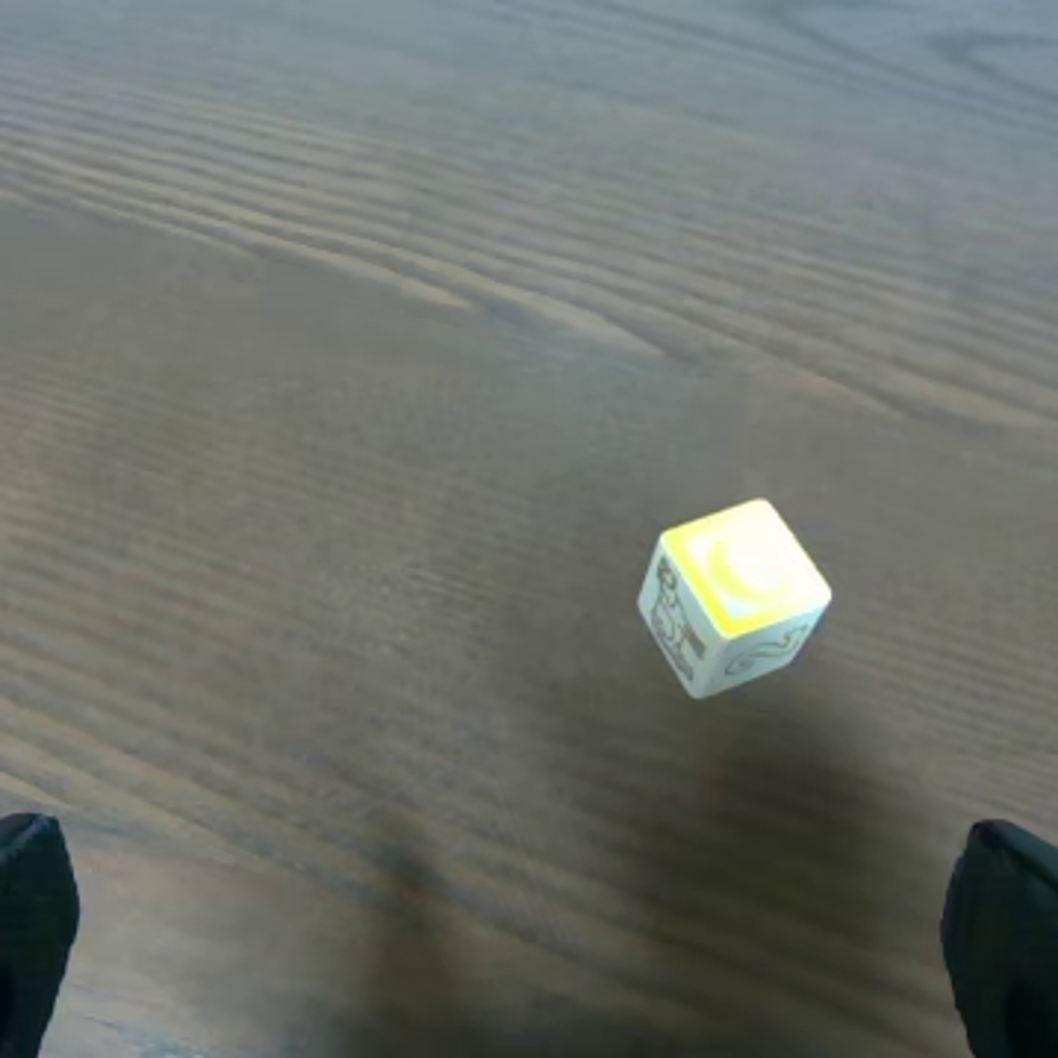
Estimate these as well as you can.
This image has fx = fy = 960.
<question>Width across the block at 735,593, please. [centimeters] Digits only.</question>
<answer>3.9</answer>
